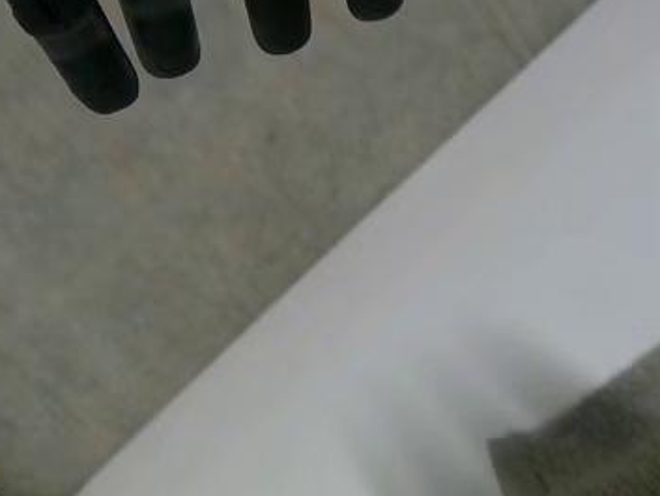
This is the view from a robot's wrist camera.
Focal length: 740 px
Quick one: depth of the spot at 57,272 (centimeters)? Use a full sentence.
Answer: Seen from the camera, the spot at 57,272 lies at a depth of 58.7cm.
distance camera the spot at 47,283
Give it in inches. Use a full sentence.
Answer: The camera sees the spot at 47,283 at a depth of 23.1in.
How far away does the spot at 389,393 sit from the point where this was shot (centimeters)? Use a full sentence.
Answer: From the viewpoint of this photo, the spot at 389,393 is 37.6cm away.
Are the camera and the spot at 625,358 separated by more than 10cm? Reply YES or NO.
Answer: YES
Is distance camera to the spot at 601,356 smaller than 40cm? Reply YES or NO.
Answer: YES
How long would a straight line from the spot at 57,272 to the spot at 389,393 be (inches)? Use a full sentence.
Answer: Between the spot at 57,272 and the spot at 389,393, the distance is 12.8in.
